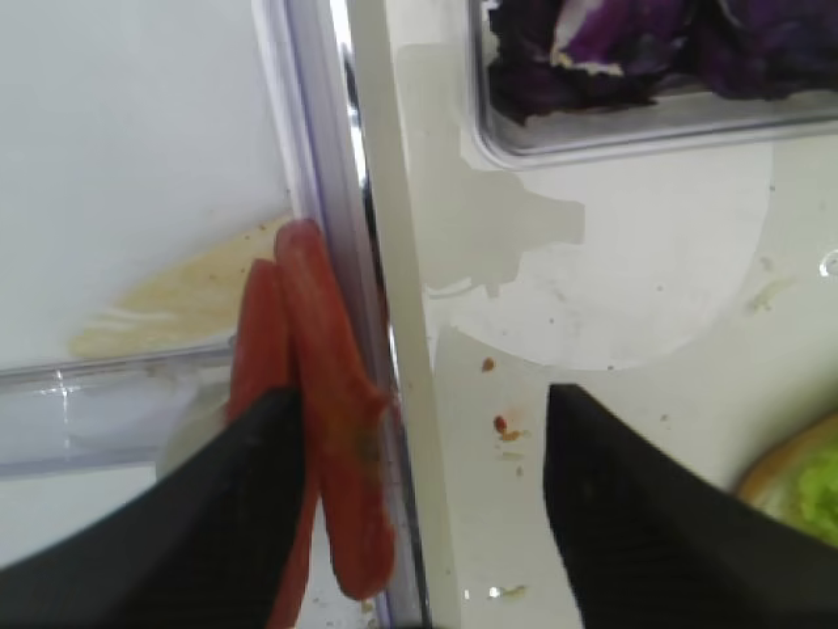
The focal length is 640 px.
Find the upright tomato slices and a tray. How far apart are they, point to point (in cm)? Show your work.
Upright tomato slices: at (334, 433), depth ≈ 14.0 cm
Tray: at (589, 300), depth ≈ 18.3 cm
Difference across the image ≈ 7.2 cm
Depth difference = 18.3 − 14.0 = 4.3 cm
Distance = √(difference across the image² + depth difference²) = √(7.2² + 4.3²) = 8.4 cm
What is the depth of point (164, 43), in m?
0.163
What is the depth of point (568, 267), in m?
0.180
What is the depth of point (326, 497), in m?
0.144
